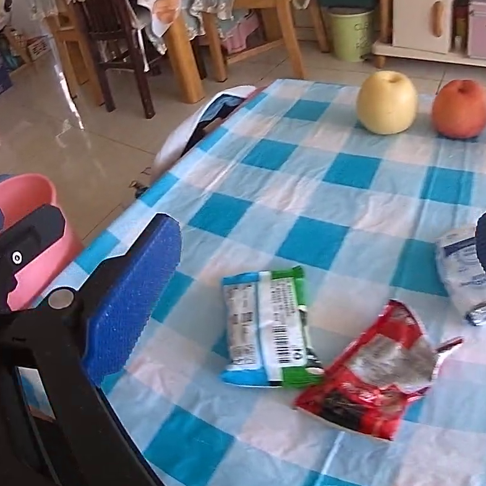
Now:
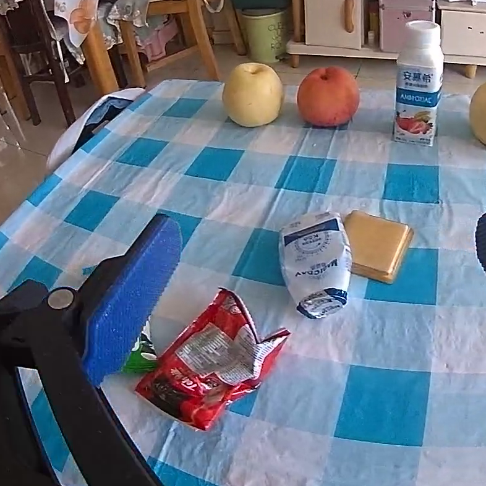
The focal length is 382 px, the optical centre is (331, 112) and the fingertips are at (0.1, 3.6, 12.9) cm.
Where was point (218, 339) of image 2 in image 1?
[394, 350]
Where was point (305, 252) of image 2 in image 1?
[466, 263]
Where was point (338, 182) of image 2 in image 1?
[479, 195]
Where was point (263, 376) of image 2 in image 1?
[433, 383]
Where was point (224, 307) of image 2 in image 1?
[394, 318]
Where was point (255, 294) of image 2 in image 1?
[416, 304]
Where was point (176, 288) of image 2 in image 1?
[331, 299]
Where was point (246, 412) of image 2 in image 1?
[414, 418]
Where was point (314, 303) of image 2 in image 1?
[482, 312]
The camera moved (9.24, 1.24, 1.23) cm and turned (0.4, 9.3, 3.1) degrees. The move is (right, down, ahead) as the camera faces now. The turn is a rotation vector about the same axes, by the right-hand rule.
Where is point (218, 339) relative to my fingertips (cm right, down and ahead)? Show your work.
Same point in image 1: (394, 350)
Lens distortion: too large to triangulate
Estimated depth ≈ 21.8 cm
Right of the camera ≈ -7.7 cm
Down from the camera ≈ 15.5 cm
From the fingertips = (right, down, depth) − fingertips = (-7.7, 15.5, 21.8) − (0.1, 3.6, 12.9) = (-7.8, 11.9, 8.9) cm
Would closing now pinch that exact spot? no
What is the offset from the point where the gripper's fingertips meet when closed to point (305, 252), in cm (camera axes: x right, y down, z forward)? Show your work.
Same point in image 1: (466, 263)
Lens distortion: too large to triangulate
Estimated depth ≈ 28.7 cm
Right of the camera ≈ -2.1 cm
Down from the camera ≈ 11.1 cm
From the fingertips = (right, down, depth) − fingertips = (-2.1, 11.1, 28.7) − (0.1, 3.6, 12.9) = (-2.2, 7.5, 15.8) cm
Would closing now pinch that exact spot? no
